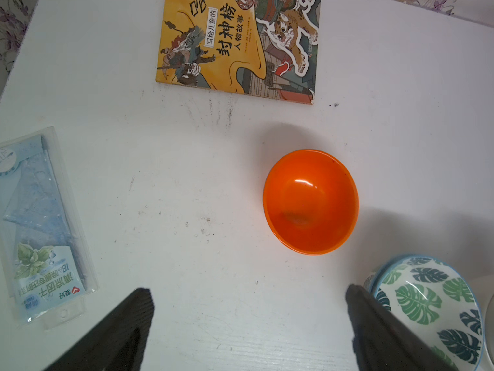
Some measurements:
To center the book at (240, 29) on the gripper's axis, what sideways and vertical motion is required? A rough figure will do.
15 mm left and 118 mm up.
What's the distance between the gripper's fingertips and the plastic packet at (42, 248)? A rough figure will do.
Approx. 295 mm.
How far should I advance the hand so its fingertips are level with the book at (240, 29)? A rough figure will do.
Approx. 317 mm.
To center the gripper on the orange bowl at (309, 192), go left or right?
Right.
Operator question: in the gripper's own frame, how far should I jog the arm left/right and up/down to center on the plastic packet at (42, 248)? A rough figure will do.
244 mm left and 102 mm down.
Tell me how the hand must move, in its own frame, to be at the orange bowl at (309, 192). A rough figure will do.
79 mm right, 67 mm down and 189 mm forward.
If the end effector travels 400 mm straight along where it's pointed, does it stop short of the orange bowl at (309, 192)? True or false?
False.
